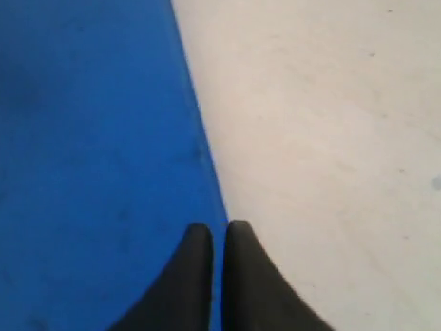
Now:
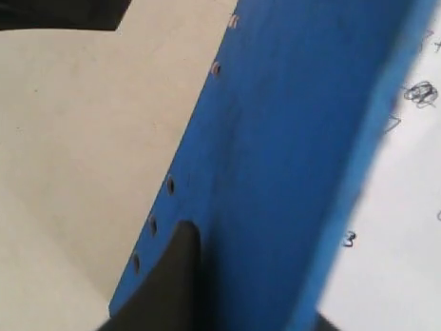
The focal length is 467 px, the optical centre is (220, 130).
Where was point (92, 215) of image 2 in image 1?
out of view
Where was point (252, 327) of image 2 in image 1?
on the gripper
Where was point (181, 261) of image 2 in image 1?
on the gripper
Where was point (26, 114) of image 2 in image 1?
out of view
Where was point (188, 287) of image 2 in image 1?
on the gripper
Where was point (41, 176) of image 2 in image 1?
out of view
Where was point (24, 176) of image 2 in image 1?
out of view
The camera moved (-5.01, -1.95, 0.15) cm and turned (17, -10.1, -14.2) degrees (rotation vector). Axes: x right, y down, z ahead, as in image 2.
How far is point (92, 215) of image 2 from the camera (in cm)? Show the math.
Match in image 1: out of view, so can't triangulate
Depth by eye ≈ 23.9 cm
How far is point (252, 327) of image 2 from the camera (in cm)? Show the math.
Match in image 1: it moves with the camera, so can't triangulate
Depth by eye ≈ 7.1 cm
